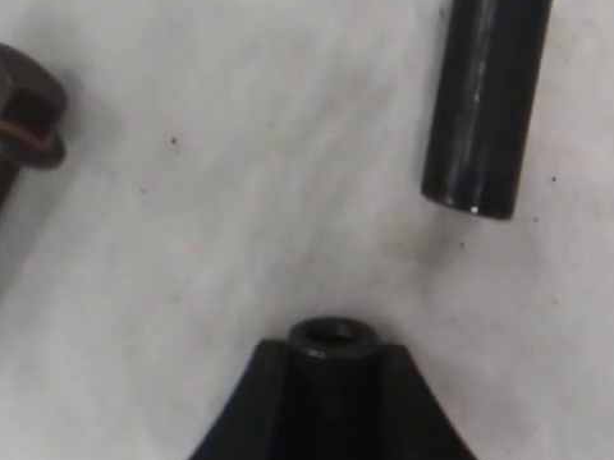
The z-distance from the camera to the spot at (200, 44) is 10.6 centimetres.
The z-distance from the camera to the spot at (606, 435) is 12.3 centimetres.
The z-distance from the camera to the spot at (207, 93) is 10.8 centimetres.
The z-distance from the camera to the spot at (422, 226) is 11.5 centimetres.
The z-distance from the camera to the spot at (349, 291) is 11.6 centimetres.
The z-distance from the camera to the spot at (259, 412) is 9.4 centimetres.
